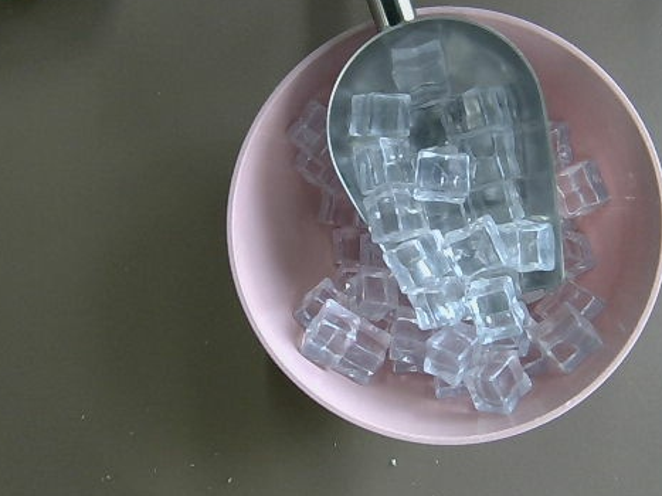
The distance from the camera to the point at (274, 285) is 33 cm.
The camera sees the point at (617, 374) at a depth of 37 cm.
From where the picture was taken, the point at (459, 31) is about 29 cm away.
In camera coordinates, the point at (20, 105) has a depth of 42 cm.
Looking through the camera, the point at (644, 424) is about 37 cm away.
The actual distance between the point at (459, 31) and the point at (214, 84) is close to 18 cm.
